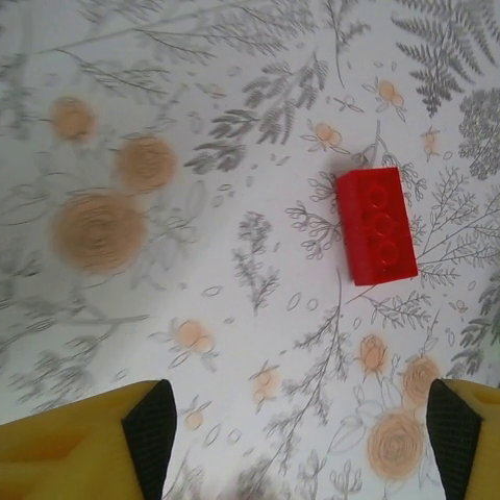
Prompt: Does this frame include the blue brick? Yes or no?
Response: no

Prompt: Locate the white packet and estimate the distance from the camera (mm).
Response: not visible

Prompt: Locate a loose red brick with one point.
Response: column 375, row 224

